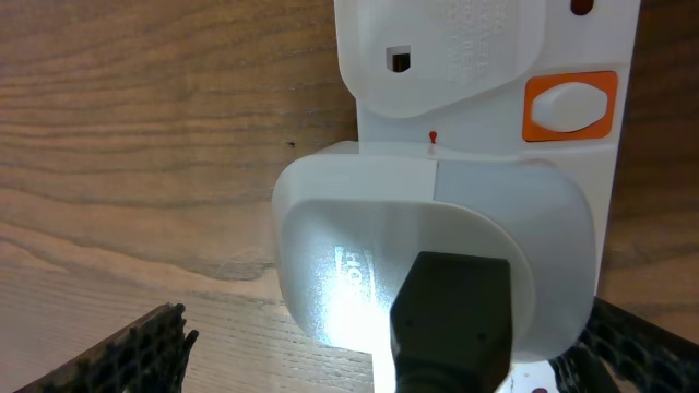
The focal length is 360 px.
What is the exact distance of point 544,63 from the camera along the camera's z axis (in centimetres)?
8.1

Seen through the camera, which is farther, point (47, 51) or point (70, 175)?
point (70, 175)

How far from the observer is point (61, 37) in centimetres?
16.0

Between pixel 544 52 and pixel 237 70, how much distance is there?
104 mm

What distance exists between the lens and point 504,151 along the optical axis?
0.089m

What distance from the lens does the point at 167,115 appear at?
15.3cm

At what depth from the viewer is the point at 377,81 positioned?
9.1 cm

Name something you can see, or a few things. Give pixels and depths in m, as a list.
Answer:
- rounded white plastic block [437,55]: 0.085 m
- socket [481,66]: 0.082 m

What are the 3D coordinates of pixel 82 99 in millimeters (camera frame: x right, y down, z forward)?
(-126, -45, 167)

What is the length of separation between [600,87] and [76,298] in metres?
0.280

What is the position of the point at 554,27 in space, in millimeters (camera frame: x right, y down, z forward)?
(46, -37, 78)

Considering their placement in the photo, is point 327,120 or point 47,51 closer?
point 327,120

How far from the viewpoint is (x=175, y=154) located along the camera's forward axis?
15.8cm

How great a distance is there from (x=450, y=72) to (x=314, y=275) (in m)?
0.058

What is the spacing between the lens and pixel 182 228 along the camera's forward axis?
17.0 cm

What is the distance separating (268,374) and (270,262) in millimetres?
67

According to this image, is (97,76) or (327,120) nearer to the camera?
(327,120)

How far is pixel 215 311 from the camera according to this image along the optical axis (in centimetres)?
18.0
